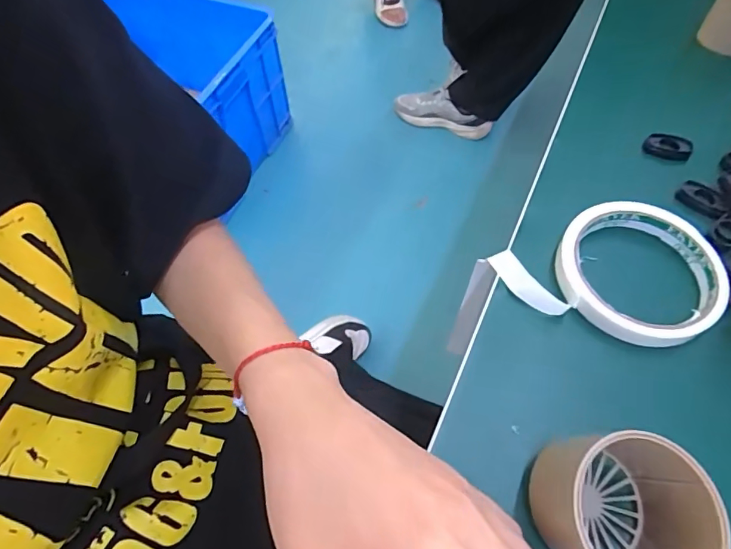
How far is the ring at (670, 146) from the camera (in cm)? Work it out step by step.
Endpoints: (642, 142), (692, 153)
Physical size: about 3.9 cm
Size in the image = sqrt((692 - 642)^2 + (153 - 142)^2) = 51 px
Focal length: about 460 px
Depth = focal length * physical size / size in the image = 460 * 3.9 / 51 = 35.2 cm
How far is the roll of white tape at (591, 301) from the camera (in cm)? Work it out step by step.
Endpoints: (498, 253), (709, 329)
Physical size: about 13.6 cm
Size in the image = sqrt((709 - 498)^2 + (329 - 253)^2) = 224 px
Depth = focal length * physical size / size in the image = 460 * 13.6 / 224 = 27.9 cm
